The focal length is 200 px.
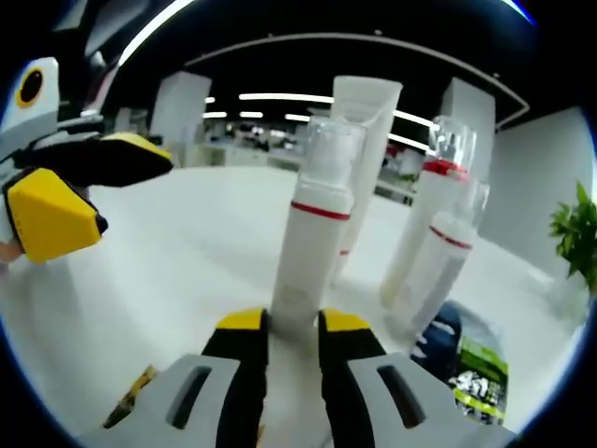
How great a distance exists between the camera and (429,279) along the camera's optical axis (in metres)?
0.101

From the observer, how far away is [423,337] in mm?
113

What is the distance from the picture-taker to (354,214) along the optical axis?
157 mm

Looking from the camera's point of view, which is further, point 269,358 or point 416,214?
point 416,214

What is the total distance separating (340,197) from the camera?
0.084 meters

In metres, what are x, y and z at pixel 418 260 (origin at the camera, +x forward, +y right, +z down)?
(0.115, 0.084, 0.025)

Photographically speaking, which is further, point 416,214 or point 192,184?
point 192,184

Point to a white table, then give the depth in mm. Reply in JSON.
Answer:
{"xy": [187, 260], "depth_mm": 163}

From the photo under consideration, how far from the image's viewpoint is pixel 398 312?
0.398ft

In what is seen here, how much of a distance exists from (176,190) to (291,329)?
1.205ft

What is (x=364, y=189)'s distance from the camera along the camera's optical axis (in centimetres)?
15.1

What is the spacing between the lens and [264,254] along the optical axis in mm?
206

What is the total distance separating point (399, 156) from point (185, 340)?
520.9 cm

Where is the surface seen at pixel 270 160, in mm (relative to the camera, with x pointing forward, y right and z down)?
(2672, -339, -897)

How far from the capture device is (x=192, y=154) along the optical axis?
9.817 ft

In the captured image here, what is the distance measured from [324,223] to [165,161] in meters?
0.097

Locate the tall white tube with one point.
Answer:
[364,140]

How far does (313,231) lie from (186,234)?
17.7cm

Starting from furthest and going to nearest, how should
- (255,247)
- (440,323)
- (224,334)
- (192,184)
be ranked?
(192,184) → (255,247) → (440,323) → (224,334)

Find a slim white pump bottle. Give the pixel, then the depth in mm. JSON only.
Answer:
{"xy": [312, 243], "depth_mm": 92}
